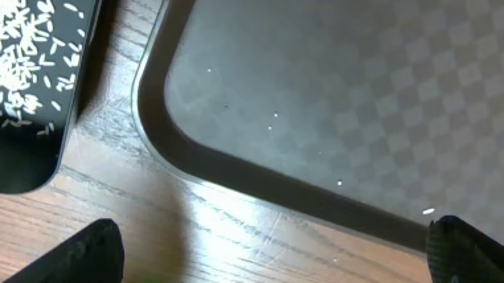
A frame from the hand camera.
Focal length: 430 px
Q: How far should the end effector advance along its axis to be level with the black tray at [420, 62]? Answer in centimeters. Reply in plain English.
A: The approach depth from the fingertips to the black tray at [420, 62] is about 15.1 centimeters.
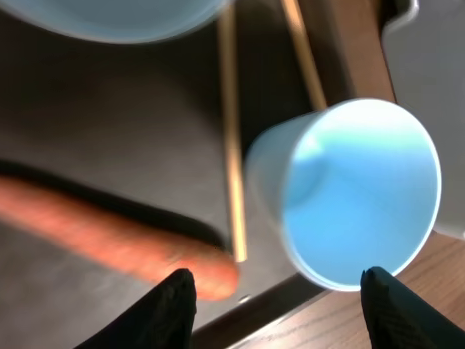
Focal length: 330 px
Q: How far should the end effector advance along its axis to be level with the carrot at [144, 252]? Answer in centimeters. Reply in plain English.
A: The approach depth from the fingertips to the carrot at [144, 252] is about 5.2 centimeters.
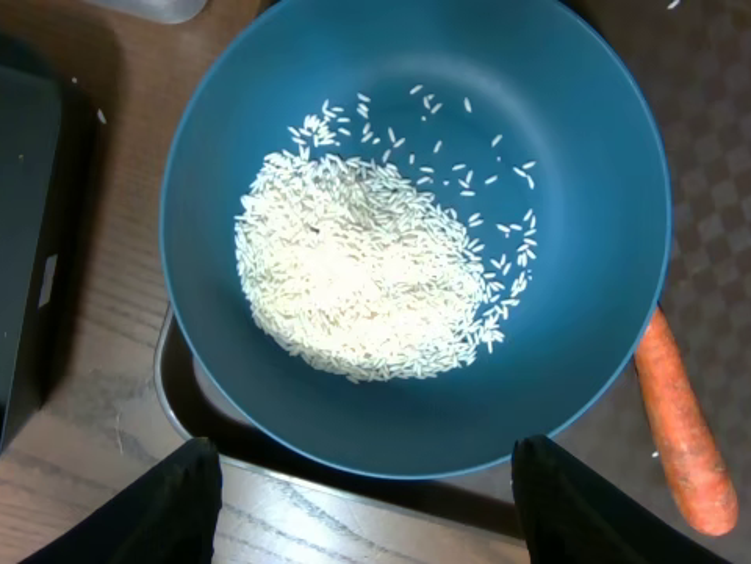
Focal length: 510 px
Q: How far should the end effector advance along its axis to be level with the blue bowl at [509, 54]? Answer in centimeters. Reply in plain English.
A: The approach depth from the fingertips to the blue bowl at [509, 54] is about 16.5 centimeters.
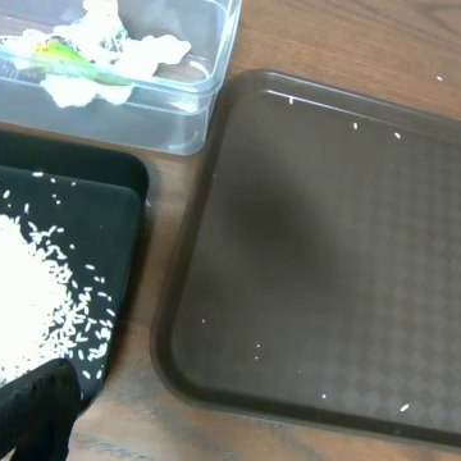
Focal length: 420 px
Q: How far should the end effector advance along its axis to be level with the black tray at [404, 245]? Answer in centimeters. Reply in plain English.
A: The approach depth from the fingertips to the black tray at [404, 245] is about 25.4 centimeters.
